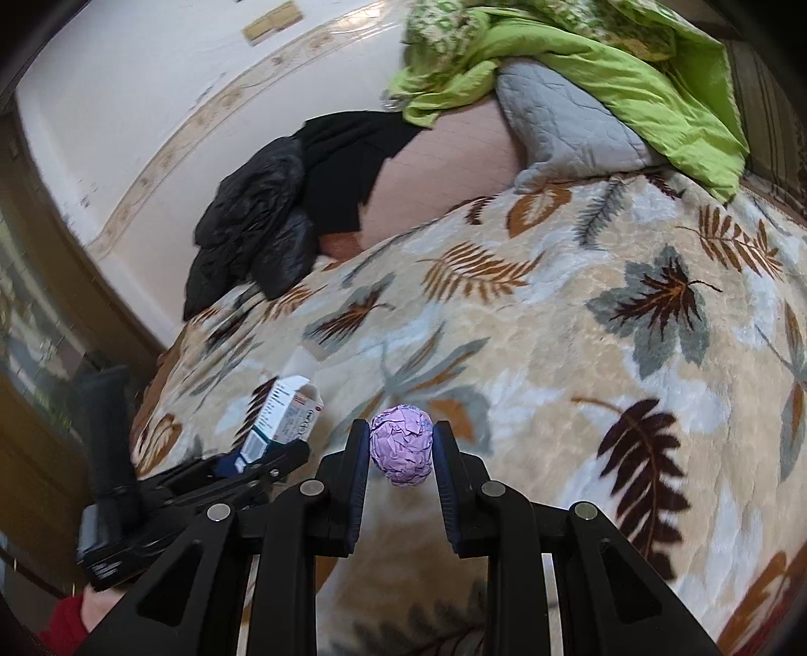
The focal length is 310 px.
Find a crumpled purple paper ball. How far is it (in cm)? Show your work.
Pixel: (402, 449)
Endpoints: (400, 404), (402, 487)
Size in the image = sqrt((402 - 400)^2 + (487 - 404)^2) = 83 px
True size: about 3.5 cm
Depth = focal length * true size / size in the image = 310 * 3.5 / 83 = 13.1 cm
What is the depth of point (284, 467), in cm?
18.8
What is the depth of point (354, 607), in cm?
14.5
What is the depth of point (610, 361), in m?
0.192
